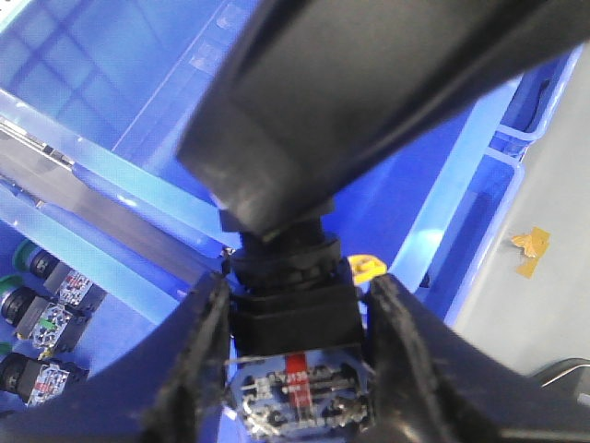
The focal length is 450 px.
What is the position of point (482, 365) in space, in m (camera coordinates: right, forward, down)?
(0.029, 0.072, 0.025)

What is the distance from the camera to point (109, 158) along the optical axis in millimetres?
268

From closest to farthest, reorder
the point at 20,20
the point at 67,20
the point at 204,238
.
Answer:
the point at 204,238
the point at 20,20
the point at 67,20

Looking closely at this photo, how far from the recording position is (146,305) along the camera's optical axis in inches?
9.84

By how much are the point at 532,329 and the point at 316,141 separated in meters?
1.023

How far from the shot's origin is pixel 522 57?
6.7 centimetres

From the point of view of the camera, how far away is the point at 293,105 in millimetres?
90

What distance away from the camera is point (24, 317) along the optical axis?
36.2cm

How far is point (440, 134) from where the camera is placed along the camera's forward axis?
0.416m

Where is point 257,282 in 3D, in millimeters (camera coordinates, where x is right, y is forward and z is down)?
(-9, 110, 19)

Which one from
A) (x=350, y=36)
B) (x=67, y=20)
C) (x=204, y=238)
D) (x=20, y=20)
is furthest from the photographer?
(x=67, y=20)

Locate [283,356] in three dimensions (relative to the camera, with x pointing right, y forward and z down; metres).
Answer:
(-0.003, 0.108, 0.036)

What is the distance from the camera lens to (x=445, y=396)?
0.063m

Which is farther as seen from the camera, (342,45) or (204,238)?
(204,238)

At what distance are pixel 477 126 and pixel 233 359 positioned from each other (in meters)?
0.191

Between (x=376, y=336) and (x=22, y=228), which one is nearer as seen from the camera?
(x=376, y=336)

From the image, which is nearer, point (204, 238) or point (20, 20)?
point (204, 238)

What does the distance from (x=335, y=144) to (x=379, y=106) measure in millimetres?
12

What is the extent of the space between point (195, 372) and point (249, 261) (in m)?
0.035

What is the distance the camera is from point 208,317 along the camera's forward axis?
9.0 centimetres

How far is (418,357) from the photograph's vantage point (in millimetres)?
76

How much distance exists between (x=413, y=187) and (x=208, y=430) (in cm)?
33.7
